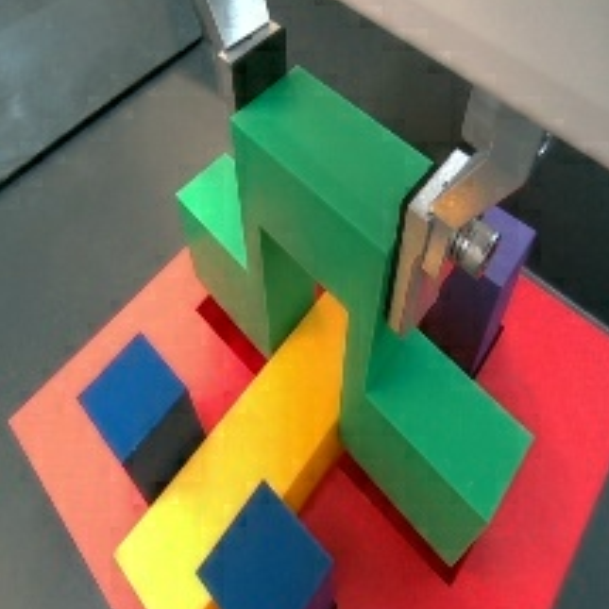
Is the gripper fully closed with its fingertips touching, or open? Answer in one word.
open
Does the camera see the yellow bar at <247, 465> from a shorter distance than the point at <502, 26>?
no
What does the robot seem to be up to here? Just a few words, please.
assembling colored blocks
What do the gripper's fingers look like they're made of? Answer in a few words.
shiny metal
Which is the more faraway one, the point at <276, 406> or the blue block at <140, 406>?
the point at <276, 406>
